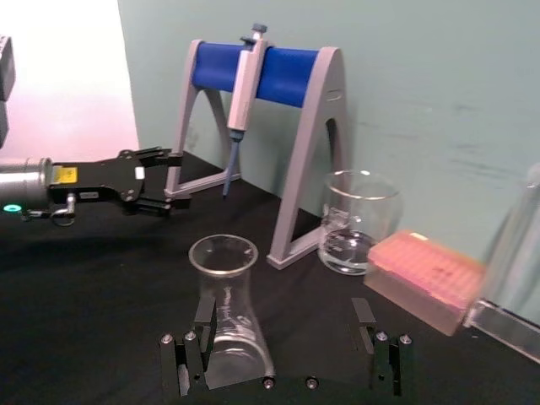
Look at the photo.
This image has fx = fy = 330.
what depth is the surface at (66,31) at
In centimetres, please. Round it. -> Somewhere near 88 centimetres.
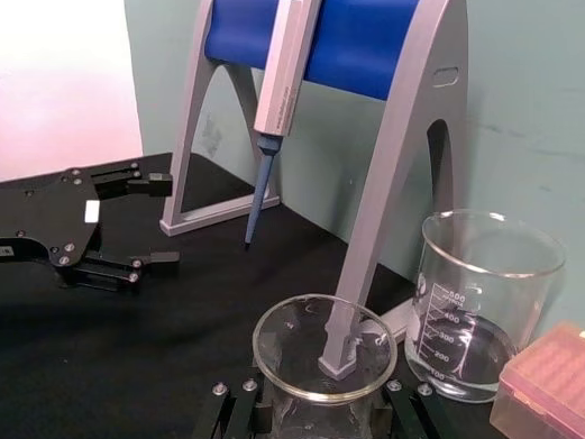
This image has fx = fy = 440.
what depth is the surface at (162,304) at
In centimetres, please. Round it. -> Somewhere near 41 centimetres.
